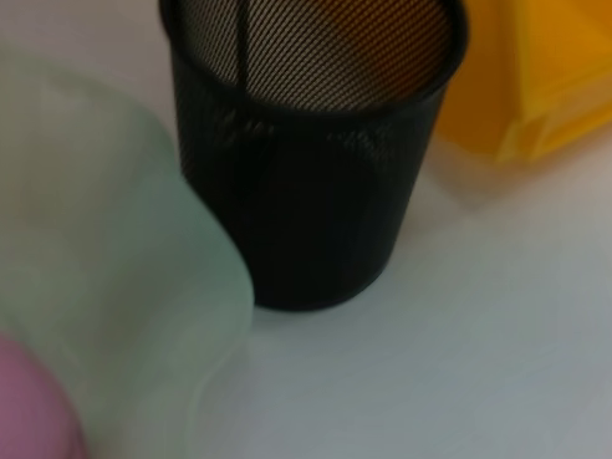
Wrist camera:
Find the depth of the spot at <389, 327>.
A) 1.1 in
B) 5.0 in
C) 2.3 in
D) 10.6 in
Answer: D) 10.6 in
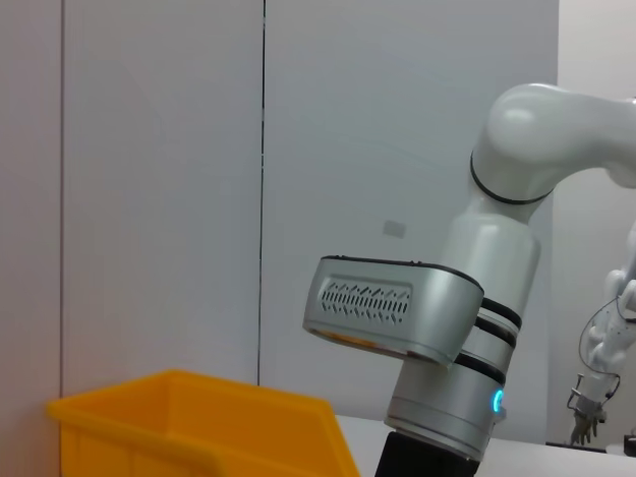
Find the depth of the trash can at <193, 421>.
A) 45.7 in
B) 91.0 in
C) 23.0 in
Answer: C) 23.0 in
